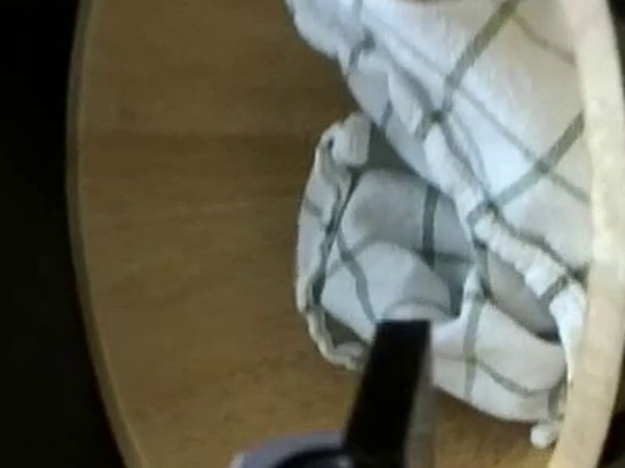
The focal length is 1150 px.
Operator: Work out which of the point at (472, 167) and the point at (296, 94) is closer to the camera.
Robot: the point at (472, 167)
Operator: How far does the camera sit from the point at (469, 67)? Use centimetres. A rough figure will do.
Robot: 34 cm
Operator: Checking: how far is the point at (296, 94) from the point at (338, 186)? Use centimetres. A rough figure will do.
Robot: 6 cm
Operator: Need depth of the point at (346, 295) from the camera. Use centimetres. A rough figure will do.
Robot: 43 cm
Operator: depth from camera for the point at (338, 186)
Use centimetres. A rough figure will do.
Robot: 43 cm
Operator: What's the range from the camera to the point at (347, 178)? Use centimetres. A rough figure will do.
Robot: 43 cm
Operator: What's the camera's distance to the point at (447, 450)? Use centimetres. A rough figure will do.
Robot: 42 cm
